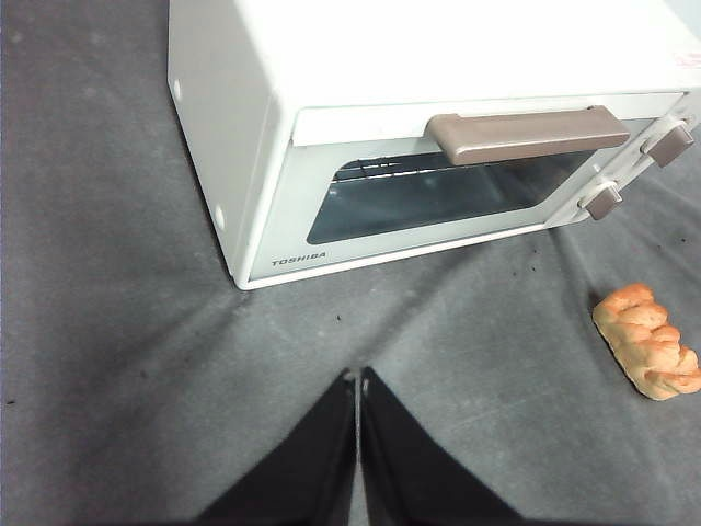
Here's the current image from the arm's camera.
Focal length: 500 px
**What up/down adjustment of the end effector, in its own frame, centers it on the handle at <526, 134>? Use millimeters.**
Go 42 mm up.

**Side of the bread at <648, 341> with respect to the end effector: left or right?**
Right, as far as I can tell.

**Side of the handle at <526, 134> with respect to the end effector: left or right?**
Right, as far as I can tell.

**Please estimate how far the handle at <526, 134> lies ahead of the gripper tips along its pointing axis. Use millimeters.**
Something like 171 mm.

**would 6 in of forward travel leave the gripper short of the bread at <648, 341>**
yes

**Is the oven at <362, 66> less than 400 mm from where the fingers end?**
yes

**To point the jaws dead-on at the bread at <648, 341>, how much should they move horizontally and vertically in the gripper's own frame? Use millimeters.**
You'd move 254 mm right and 147 mm down.

